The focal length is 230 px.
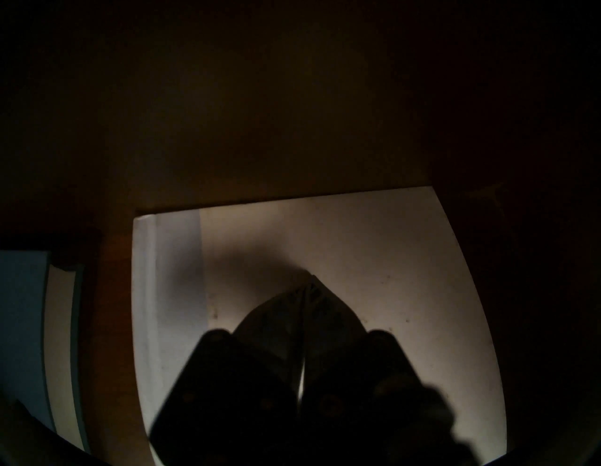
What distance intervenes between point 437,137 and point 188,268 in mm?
145

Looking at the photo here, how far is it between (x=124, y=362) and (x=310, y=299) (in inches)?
4.14

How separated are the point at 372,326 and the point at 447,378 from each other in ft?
0.193

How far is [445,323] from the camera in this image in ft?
0.403

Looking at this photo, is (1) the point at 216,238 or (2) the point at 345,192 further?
(2) the point at 345,192

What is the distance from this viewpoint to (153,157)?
0.292 ft

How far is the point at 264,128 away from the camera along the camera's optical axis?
0.090 m

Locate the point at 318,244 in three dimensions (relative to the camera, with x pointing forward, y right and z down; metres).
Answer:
(0.125, 0.012, 0.007)

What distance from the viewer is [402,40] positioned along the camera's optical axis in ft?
0.210

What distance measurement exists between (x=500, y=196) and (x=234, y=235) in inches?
9.49

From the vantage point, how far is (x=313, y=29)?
0.192 feet

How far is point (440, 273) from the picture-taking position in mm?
133

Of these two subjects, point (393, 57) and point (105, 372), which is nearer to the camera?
point (393, 57)

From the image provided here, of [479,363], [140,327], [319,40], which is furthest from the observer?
[479,363]

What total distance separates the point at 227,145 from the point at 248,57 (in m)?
0.037

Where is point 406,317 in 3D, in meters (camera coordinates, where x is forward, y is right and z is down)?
(0.121, 0.061, 0.048)

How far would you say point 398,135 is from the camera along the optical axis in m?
0.107

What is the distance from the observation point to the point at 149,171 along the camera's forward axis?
95 mm

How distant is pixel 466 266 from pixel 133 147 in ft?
0.639

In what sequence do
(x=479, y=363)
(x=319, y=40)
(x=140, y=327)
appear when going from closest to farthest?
(x=319, y=40) → (x=140, y=327) → (x=479, y=363)

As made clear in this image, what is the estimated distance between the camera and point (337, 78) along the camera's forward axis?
7.5cm

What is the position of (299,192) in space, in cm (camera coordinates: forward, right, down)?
(13.0, 0.2, -2.2)
